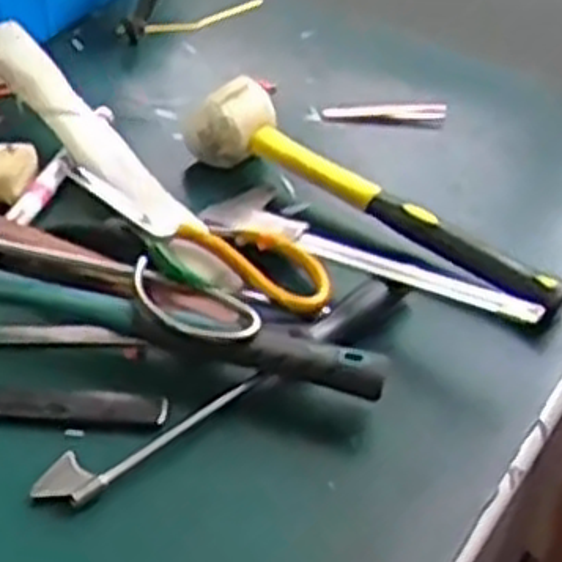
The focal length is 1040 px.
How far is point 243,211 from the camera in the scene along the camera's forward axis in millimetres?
704

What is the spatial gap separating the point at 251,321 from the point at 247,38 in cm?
42.2

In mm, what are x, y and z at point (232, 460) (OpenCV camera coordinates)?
(-25, 93, 535)

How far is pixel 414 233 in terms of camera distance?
2.197ft

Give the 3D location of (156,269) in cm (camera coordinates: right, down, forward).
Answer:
(-7.2, -0.6, 60.5)

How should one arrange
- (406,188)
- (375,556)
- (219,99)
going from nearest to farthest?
(375,556) < (219,99) < (406,188)

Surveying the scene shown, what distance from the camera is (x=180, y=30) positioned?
90.3 centimetres

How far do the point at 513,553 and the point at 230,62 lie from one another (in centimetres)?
62.5

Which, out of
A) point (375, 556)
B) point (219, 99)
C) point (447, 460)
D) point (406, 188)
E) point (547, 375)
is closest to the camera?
point (375, 556)

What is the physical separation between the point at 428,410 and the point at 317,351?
8.3cm

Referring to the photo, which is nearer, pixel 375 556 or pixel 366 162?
pixel 375 556

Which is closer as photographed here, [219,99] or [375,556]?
[375,556]

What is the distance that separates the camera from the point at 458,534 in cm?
50.3

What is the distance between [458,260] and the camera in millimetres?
653

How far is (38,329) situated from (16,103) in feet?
0.793

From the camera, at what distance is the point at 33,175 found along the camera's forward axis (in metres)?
0.688

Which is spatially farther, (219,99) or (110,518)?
(219,99)

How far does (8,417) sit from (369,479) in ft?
0.628

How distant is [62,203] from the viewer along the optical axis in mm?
678

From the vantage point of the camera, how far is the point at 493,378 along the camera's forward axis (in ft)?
2.025

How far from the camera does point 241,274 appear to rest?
61.5 cm

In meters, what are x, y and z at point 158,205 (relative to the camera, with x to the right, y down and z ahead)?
(-0.077, -0.047, 0.653)

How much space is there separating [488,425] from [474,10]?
0.952 meters
